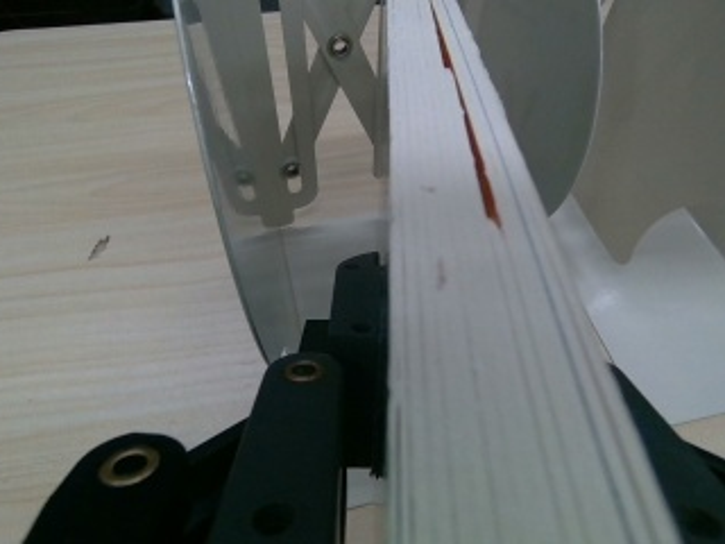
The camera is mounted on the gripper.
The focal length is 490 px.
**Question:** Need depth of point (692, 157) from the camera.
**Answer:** 170 mm

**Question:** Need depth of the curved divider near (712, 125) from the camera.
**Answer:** 159 mm

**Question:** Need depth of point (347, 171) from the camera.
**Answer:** 280 mm

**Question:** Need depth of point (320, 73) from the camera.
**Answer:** 198 mm

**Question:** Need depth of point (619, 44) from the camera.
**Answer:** 196 mm

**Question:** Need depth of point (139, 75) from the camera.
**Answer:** 329 mm

